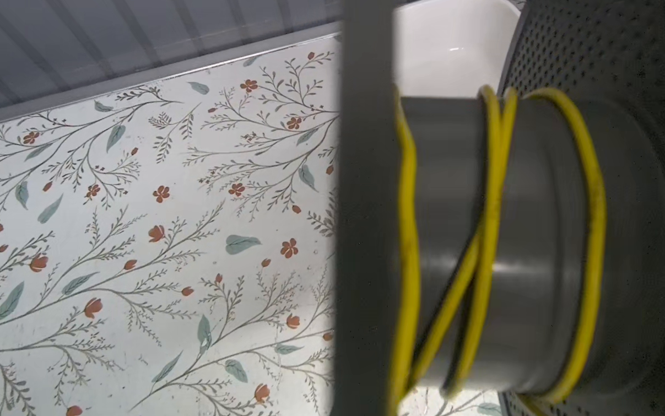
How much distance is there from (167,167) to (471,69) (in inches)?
13.34

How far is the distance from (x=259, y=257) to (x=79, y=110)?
0.906 feet

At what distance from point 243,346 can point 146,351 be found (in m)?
0.080

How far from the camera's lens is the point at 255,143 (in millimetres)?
392

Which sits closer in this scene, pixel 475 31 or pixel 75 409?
pixel 75 409

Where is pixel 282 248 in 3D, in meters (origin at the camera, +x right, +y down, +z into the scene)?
(-0.043, 0.034, 0.341)

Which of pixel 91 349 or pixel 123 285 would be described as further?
pixel 123 285

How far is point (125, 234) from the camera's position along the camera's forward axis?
364 mm

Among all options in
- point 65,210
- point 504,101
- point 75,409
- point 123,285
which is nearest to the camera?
point 504,101

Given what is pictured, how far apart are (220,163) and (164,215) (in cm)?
7.0

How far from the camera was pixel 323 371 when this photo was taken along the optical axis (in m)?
0.296

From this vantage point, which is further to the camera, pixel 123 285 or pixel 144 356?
pixel 123 285

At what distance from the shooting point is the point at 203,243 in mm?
351

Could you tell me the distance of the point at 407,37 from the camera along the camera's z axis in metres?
0.383

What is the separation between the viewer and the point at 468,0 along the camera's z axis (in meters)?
0.366

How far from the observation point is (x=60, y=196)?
0.389 m

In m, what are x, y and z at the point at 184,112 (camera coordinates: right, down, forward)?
(-0.160, -0.098, 0.420)

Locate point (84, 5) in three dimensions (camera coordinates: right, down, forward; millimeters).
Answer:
(-259, -200, 406)

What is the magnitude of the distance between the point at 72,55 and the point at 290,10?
0.837ft

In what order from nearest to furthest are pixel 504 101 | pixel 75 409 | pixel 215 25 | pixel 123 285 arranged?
pixel 504 101 < pixel 75 409 < pixel 123 285 < pixel 215 25

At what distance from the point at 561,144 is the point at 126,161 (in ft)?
1.364

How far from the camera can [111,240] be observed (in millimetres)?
363

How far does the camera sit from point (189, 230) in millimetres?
358
